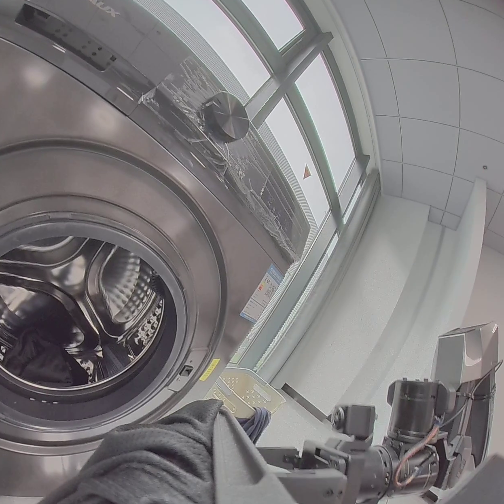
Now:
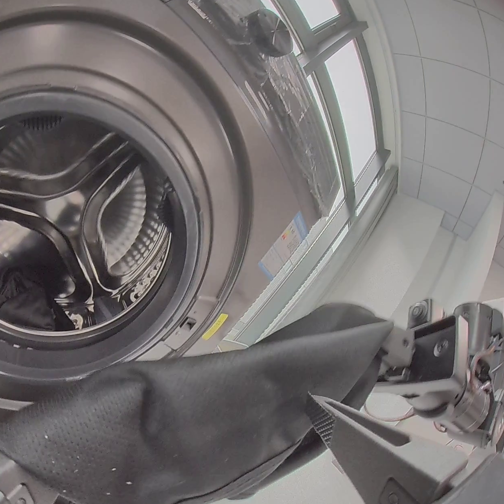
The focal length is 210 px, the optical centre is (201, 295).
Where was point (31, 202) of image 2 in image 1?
[37, 270]
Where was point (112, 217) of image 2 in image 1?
[110, 269]
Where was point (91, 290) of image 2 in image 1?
[98, 338]
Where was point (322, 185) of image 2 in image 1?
[290, 237]
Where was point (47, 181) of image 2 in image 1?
[49, 251]
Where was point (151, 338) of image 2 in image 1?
[156, 387]
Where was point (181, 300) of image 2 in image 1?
[177, 354]
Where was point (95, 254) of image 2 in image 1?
[100, 309]
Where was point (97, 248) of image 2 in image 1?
[101, 304]
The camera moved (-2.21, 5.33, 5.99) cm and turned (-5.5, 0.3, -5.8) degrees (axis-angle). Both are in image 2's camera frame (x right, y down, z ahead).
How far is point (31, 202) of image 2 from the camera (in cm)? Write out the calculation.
In image 1: (37, 270)
Lens distortion: too large to triangulate
Depth ≈ 32.2 cm
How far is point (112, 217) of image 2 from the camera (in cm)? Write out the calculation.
In image 1: (110, 269)
Lens distortion: too large to triangulate
Depth ≈ 44.0 cm
